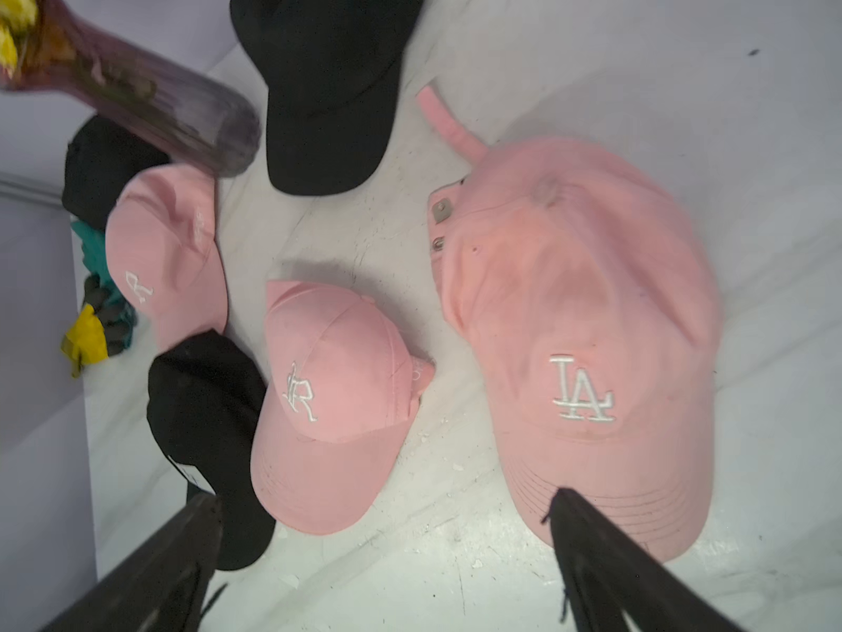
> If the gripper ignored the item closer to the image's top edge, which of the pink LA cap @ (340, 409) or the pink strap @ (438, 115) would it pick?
the pink LA cap
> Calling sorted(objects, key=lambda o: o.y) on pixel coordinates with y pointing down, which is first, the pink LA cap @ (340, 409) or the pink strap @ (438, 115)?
the pink strap
